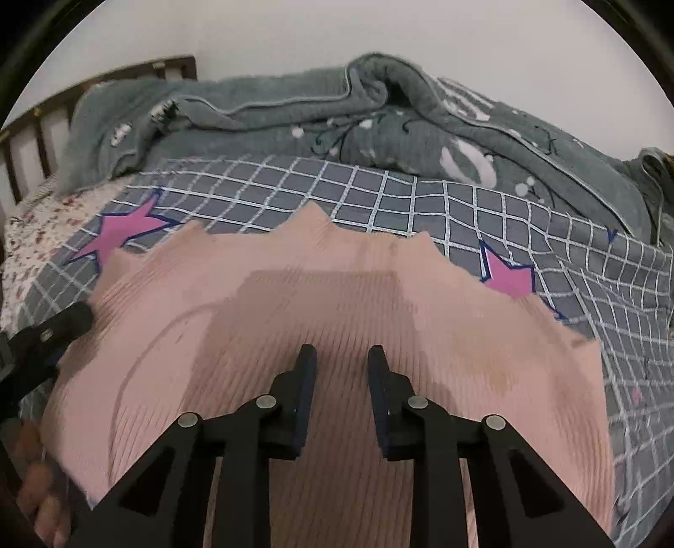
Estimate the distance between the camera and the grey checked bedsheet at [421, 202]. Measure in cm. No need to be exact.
approximately 30 centimetres

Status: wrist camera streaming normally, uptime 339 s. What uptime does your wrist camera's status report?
339 s

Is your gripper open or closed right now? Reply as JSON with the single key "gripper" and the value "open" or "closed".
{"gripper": "open"}

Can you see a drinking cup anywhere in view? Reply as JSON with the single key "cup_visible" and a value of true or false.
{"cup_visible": false}

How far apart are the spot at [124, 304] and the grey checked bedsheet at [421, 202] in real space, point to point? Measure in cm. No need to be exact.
approximately 32 centimetres

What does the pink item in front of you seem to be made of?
Ribbed knit fabric

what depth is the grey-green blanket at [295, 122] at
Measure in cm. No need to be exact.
approximately 36 centimetres

